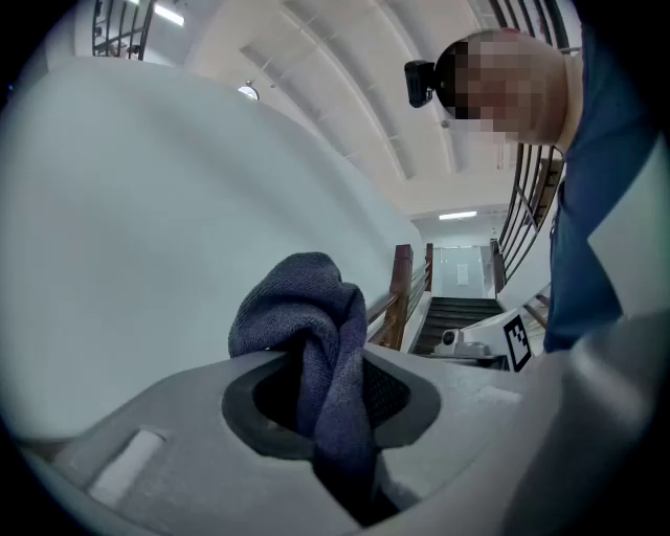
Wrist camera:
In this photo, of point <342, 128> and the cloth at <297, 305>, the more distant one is point <342, 128>.
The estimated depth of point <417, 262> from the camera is 7 feet.
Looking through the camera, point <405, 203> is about 14 feet away.
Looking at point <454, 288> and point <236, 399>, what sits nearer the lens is point <236, 399>.
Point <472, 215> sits 12 feet from the camera.
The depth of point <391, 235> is 4 feet.
